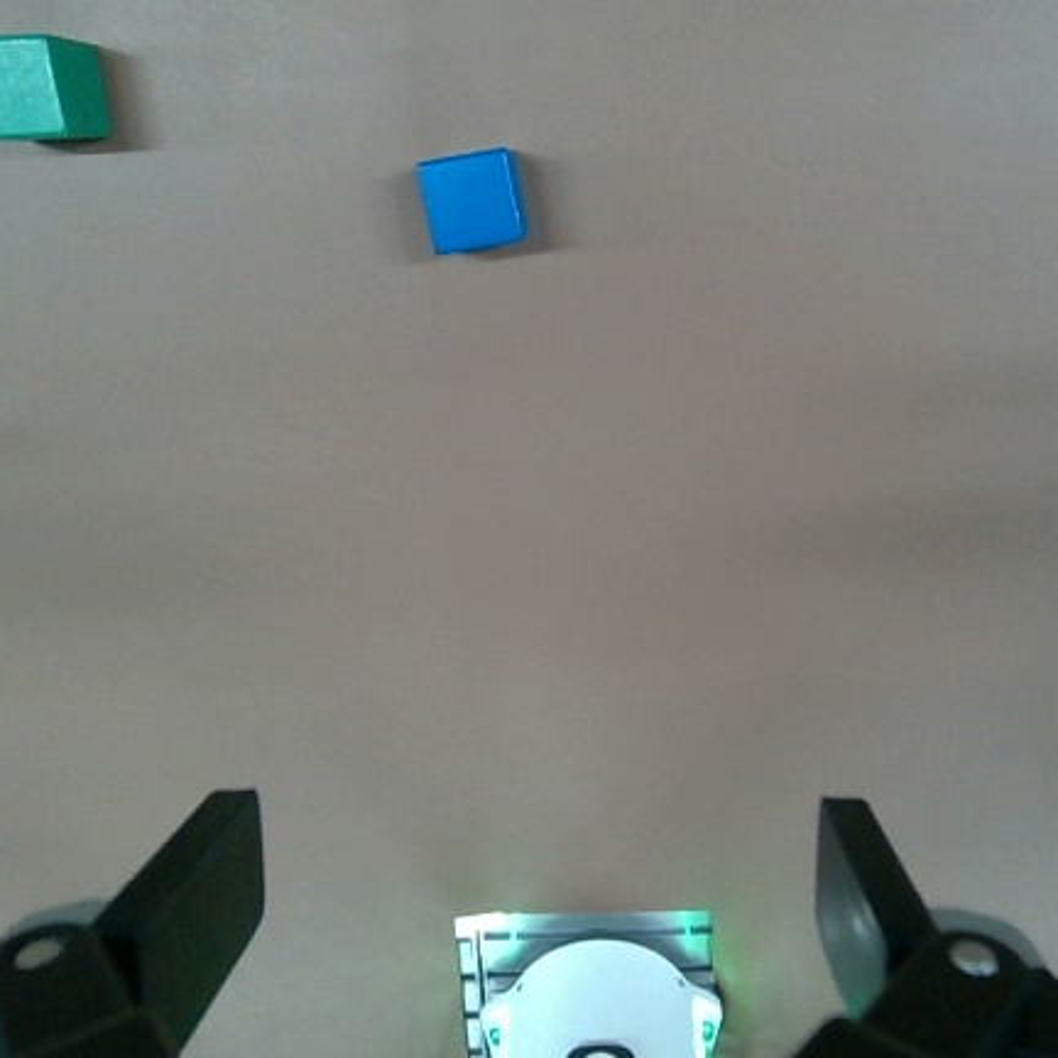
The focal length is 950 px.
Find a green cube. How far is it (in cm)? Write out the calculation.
Position in the image: (33, 84)
Endpoints: (31, 35), (31, 138)
Span in the image = 138 - 35 = 103 px
Real span ~ 5.1 cm
Distance = focal length * real span / span in the image = 950 * 5.1 / 103 = 47.0 cm
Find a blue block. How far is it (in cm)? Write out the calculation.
Position in the image: (473, 202)
Endpoints: (425, 209), (520, 193)
Span in the image = sqrt((520 - 425)**2 + (209 - 193)**2) = 96 px
Real span ~ 5.3 cm
Distance = focal length * real span / span in the image = 950 * 5.3 / 96 = 52.4 cm
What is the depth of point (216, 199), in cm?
55.7
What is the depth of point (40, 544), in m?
0.62
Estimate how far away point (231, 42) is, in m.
0.53
